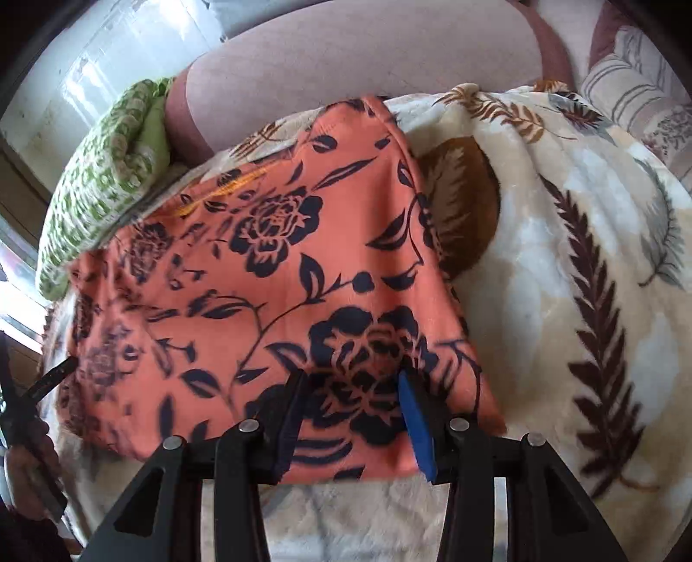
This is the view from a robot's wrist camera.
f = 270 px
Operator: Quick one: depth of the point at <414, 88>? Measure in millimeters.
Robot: Approx. 300 millimeters
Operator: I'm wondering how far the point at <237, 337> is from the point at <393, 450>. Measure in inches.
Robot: Approx. 3.8 inches
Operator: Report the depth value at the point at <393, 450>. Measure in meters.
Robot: Approx. 0.098 meters
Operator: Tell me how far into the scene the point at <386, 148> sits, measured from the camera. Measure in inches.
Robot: Approx. 5.9 inches
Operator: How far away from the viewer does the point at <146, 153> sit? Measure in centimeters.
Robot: Approx. 30.0 centimeters
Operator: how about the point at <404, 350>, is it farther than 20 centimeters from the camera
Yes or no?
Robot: No
